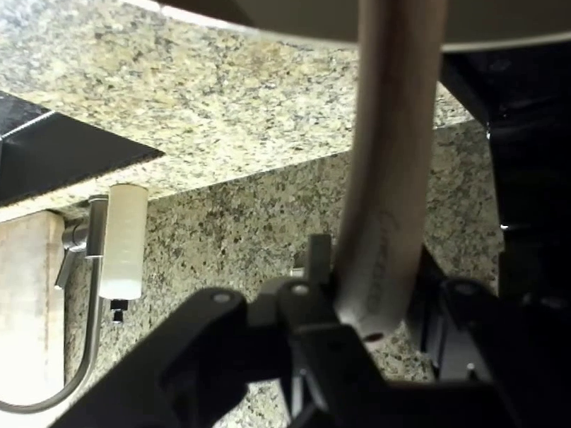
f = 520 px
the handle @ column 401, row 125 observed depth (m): 0.133
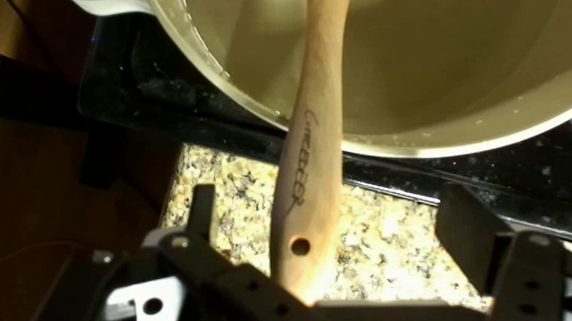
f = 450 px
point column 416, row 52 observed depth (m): 0.295
